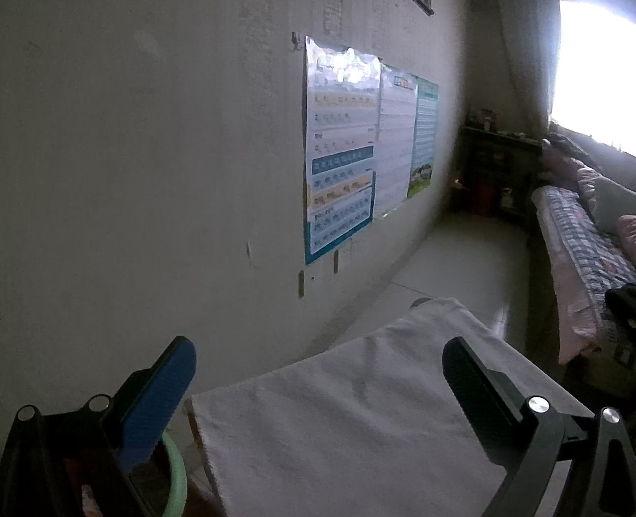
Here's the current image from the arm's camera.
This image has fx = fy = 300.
1. closer one? pixel (x=237, y=280) / the wall at (x=121, y=145)
the wall at (x=121, y=145)
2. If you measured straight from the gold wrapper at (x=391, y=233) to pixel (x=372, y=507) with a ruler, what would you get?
I'd need a view that shows the gold wrapper, and this one doesn't.
